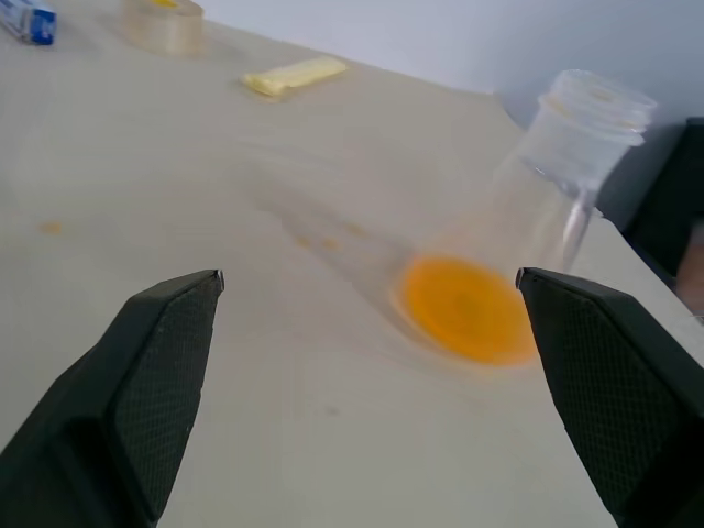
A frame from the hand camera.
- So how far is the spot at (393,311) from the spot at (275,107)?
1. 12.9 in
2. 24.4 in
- 1.
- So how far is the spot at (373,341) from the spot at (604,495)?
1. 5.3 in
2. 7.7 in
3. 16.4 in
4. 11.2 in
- 2.
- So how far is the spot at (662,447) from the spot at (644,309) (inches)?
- 0.9 in.
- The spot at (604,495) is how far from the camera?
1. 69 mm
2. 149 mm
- 1.
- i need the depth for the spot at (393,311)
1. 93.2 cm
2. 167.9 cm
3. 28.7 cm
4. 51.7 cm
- 3.
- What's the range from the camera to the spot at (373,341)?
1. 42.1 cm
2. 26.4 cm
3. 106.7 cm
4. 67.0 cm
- 2.
